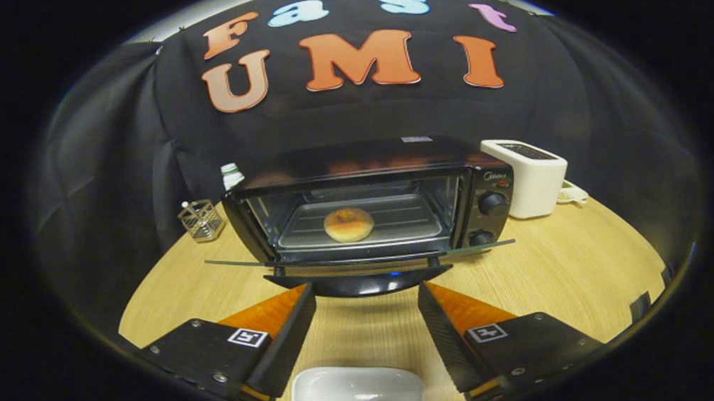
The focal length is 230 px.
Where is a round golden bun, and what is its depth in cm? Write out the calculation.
Pixel: (347, 222)
Edges: (324, 225), (373, 225)
Span in pixels = 373 − 324 = 49 px
True span ≈ 7.0 cm
Distance = focal length × true span ÷ span in pixels = 230 × 7.0 ÷ 49 = 32.9 cm
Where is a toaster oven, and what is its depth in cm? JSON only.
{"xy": [347, 175], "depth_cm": 27.1}
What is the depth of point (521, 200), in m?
0.383
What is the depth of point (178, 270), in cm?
39.9
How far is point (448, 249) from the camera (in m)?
0.303
